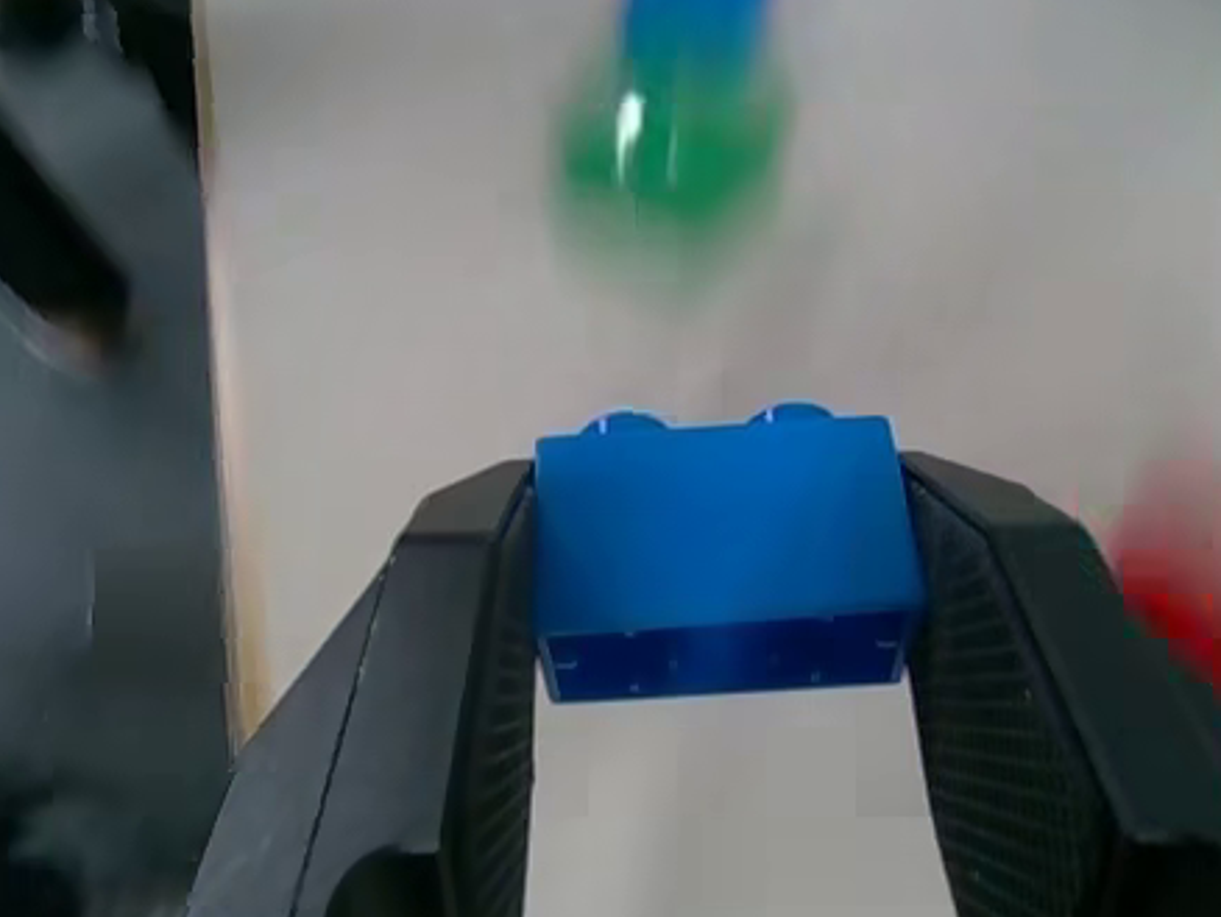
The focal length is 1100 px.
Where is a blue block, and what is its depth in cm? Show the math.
Position in the image: (726, 550)
Endpoints: (718, 425), (732, 692)
Span in pixels = √((732 - 718)² + (692 - 425)²) = 267 px
True span ≈ 2.3 cm
Depth = focal length · true span / span in pixels = 1100 · 2.3 / 267 = 9.5 cm
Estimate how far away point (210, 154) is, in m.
0.233
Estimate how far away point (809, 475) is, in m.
0.093
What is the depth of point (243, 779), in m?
0.062
